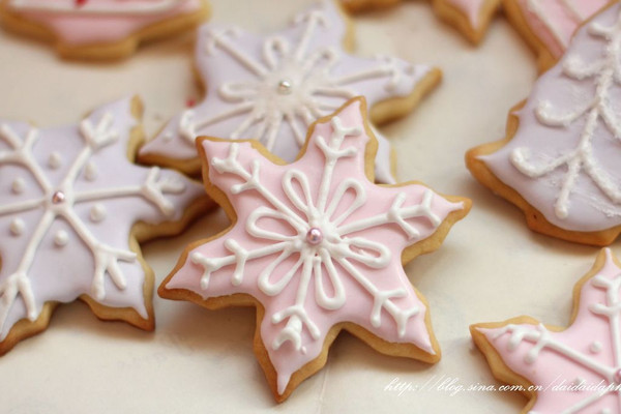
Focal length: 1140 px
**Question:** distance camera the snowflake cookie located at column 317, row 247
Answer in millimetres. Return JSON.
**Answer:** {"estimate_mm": 288}

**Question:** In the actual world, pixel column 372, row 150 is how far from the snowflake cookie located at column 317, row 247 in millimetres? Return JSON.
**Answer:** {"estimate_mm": 33}

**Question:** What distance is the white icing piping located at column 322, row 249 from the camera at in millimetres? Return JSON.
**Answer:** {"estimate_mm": 287}

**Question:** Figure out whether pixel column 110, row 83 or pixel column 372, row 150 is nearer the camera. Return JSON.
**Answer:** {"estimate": "pixel column 372, row 150"}

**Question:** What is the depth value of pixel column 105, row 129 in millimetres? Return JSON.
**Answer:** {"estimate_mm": 323}

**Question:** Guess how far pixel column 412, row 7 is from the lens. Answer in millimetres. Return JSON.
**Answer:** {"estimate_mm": 360}

